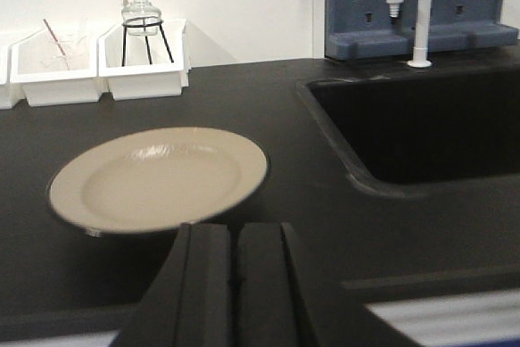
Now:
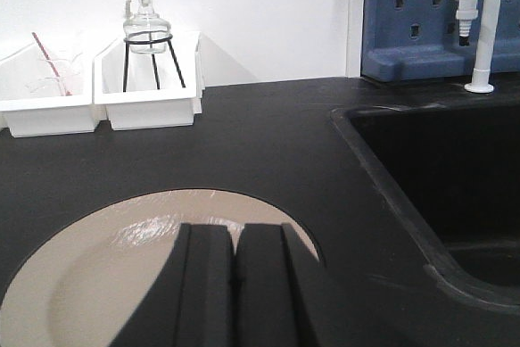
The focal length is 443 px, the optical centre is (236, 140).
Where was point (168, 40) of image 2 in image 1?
[159, 24]
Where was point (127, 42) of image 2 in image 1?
[125, 26]
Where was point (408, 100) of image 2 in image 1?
[360, 74]
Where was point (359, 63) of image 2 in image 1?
[323, 46]
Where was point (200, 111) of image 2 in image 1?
[187, 84]
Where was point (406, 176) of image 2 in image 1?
[358, 137]
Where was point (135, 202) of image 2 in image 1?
[137, 136]
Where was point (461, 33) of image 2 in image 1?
[391, 14]
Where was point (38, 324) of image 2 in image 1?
[77, 199]
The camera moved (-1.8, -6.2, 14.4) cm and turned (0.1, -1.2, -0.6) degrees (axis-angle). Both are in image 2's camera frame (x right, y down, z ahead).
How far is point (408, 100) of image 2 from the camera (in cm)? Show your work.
Same point in image 1: (360, 74)
Lens distortion: small
With the camera's turn undone = (360, 74) rotated by (-0.1, 1.2, 0.6) degrees = (371, 76)
Parallax in x = 371 − 408 = -37 px
Pixels from centre = 371 − 236 = 135 px
Depth = (focal length × move right − pixels from centre × move ahead) ÷ parallax = (443 × (-1.8) − 135 × 14.4) ÷ (-37) = (-797.4 − 1944) ÷ (-37) = -2741.4 ÷ (-37) = 74.1 cm
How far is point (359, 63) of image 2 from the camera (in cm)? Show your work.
Same point in image 1: (323, 46)
Lens distortion: small
With the camera's turn undone = (323, 46) rotated by (-0.1, 1.2, 0.6) degrees = (334, 47)
Parallax in x = 334 − 359 = -25 px
Pixels from centre = 334 − 236 = 98 px
Depth = (focal length × move right − pixels from centre × move ahead) ÷ parallax = (443 × (-1.8) − 98 × 14.4) ÷ (-25) = (-797.4 − 1411.2) ÷ (-25) = -2208.6 ÷ (-25) = 88.3 cm
